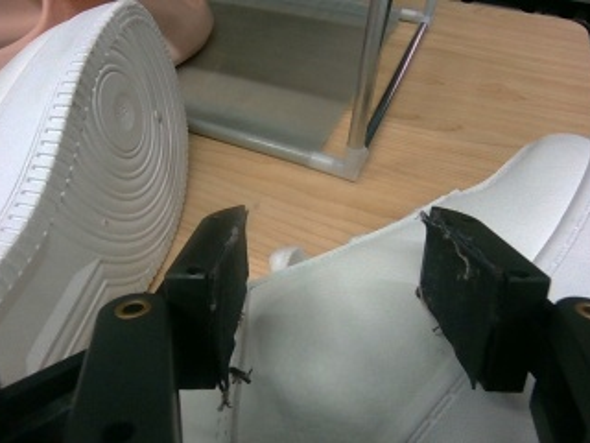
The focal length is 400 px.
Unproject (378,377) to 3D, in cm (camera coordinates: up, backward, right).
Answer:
(-3.6, -9.2, 1.9)

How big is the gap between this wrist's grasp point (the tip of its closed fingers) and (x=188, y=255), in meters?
0.04

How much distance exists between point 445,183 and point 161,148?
17.9 centimetres

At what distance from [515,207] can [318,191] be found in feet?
0.50

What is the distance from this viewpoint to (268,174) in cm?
26.7

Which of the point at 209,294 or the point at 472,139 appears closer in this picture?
the point at 209,294

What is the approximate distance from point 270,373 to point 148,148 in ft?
0.45

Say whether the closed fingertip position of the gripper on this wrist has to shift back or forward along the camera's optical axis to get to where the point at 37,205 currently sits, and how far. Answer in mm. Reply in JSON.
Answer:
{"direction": "forward", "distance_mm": 22}

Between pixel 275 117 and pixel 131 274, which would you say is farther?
pixel 275 117

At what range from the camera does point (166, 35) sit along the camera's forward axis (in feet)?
1.09

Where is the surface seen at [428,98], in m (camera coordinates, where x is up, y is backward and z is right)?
(0.101, -0.330, 0.111)

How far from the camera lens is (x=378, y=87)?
336mm

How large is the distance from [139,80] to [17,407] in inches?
6.59

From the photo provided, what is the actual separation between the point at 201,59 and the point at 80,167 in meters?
0.24

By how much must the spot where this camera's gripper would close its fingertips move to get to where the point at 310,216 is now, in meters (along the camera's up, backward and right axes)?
(0.009, -0.131, 0.000)

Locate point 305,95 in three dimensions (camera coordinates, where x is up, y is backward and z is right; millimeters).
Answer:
(102, -323, 8)

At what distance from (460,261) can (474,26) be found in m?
0.43

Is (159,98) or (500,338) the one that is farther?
(159,98)

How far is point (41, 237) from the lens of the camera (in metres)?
0.14

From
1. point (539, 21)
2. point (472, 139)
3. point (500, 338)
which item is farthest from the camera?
point (539, 21)

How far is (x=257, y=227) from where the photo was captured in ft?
0.78

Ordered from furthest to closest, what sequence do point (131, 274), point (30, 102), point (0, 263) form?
point (131, 274) → point (30, 102) → point (0, 263)

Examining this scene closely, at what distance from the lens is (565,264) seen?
0.10 m

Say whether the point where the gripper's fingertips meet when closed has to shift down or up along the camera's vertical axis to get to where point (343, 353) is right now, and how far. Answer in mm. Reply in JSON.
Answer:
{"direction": "down", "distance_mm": 26}

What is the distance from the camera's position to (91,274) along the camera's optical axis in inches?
6.50

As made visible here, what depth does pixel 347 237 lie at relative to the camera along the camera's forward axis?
0.770ft

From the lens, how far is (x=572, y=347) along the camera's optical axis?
0.200ft
